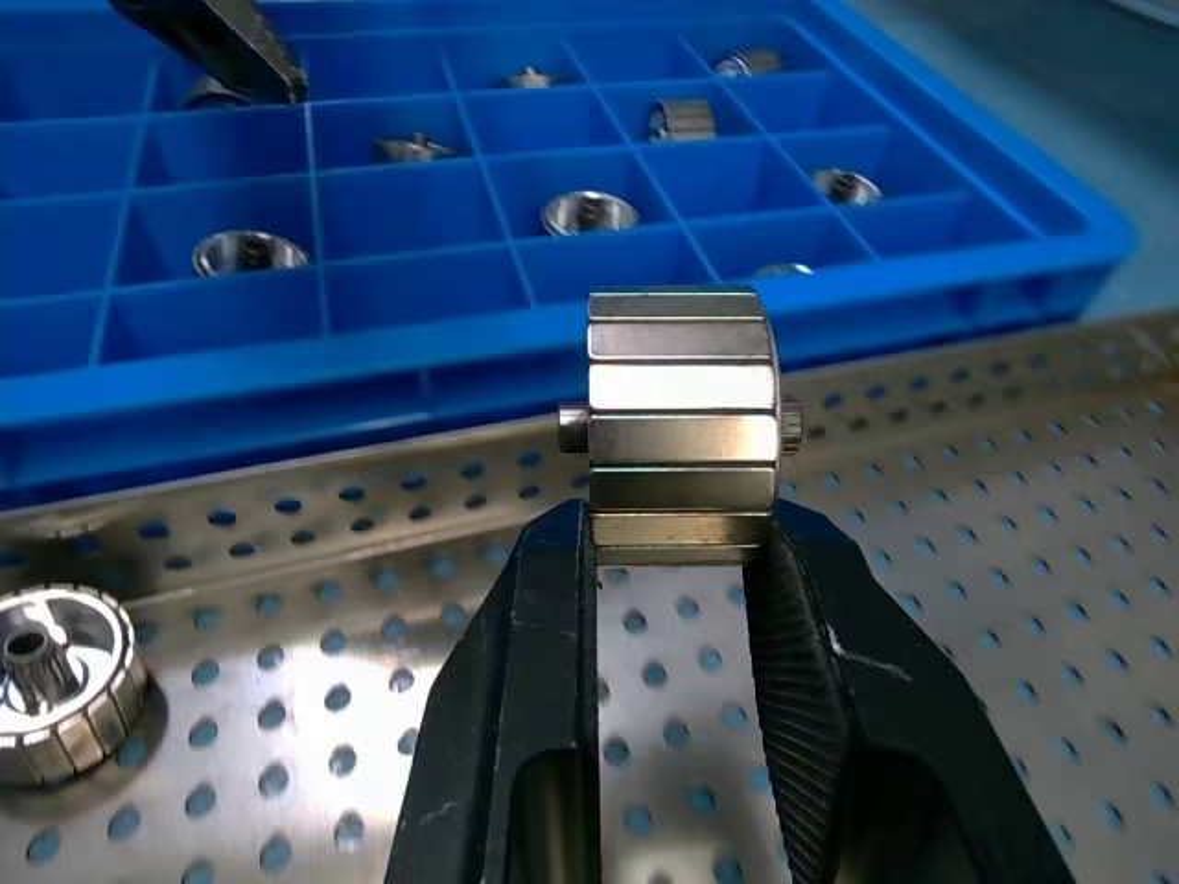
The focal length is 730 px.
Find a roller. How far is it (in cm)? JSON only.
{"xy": [677, 424], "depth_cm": 8.9}
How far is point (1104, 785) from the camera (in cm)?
16.7
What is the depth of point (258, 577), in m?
0.18
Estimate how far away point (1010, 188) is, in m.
0.25
